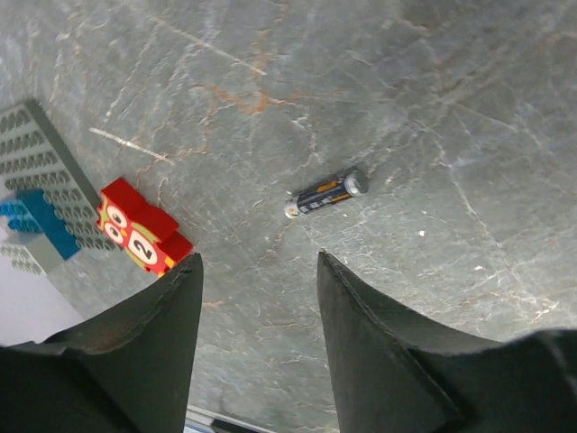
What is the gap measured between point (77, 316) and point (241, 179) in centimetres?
48.1

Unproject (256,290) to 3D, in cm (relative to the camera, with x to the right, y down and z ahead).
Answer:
(-2.2, 4.9, 25.8)

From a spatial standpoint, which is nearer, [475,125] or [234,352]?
[475,125]

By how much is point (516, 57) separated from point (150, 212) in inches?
8.45

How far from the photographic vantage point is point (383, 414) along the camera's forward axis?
69 mm

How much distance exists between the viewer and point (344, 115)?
15.2 cm

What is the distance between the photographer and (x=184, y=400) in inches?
4.33

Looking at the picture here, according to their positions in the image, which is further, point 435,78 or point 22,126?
point 22,126

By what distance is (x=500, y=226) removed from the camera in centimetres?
14.9

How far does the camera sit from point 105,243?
0.311 m

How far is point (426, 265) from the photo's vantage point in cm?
17.7

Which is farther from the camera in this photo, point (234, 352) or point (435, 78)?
point (234, 352)

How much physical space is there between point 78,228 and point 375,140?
271 mm

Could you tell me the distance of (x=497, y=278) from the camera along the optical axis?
0.534 feet

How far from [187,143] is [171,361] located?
0.137m

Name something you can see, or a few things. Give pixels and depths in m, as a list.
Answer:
- red owl toy (143, 236): 0.254 m

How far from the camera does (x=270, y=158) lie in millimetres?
184

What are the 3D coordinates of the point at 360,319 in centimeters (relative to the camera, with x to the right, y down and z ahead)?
(1.5, 2.2, 8.5)
